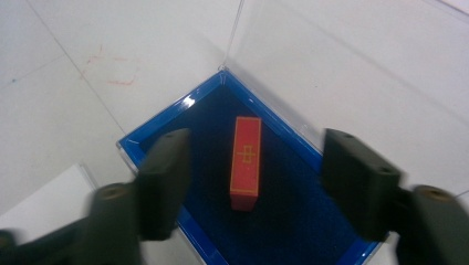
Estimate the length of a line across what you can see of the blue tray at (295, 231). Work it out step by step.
True size ≈ 8.2 cm
Opposite edges: (189, 240), (312, 148)
Apparent size = √((312 - 189)² + (240 - 148)²) = 154 px
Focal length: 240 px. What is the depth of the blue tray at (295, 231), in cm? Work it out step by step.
Depth = focal length · true size / apparent size = 240 · 8.2 / 154 = 12.8 cm
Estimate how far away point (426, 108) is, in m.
0.166
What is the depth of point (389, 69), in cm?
18.0
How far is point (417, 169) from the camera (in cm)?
14.8
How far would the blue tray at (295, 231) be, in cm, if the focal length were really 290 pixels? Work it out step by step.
Depth = focal length · true size / apparent size = 290 · 8.2 / 154 = 15.4 cm
